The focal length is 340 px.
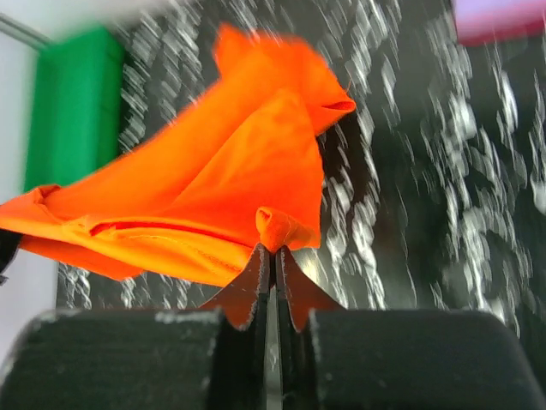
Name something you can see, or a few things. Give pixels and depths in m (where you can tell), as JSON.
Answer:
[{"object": "orange shirt", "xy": [231, 179]}, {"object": "tray", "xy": [72, 111], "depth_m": 0.794}, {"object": "purple shirt", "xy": [501, 16], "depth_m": 0.415}, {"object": "table", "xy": [429, 170], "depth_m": 0.443}]

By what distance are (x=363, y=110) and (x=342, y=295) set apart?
0.270 m

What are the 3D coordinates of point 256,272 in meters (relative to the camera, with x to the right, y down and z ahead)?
(-0.005, 0.022, 0.108)

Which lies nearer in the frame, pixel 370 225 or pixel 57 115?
pixel 370 225

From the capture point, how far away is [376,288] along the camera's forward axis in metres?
0.456

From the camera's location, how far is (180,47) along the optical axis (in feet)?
2.192

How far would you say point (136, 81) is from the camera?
0.715 m

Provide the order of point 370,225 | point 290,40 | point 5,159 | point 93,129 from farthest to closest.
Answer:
point 5,159, point 93,129, point 290,40, point 370,225

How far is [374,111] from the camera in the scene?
1.586ft

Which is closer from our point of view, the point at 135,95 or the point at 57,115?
the point at 135,95

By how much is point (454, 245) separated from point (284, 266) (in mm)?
382

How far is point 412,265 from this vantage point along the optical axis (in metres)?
0.439

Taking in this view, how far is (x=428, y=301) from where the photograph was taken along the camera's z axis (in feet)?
1.399

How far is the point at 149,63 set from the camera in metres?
0.704

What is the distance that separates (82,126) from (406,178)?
27.92 inches

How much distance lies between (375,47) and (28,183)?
798mm

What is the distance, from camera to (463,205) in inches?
16.54

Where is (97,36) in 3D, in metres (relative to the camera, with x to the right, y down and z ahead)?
(-0.371, -0.356, 0.710)
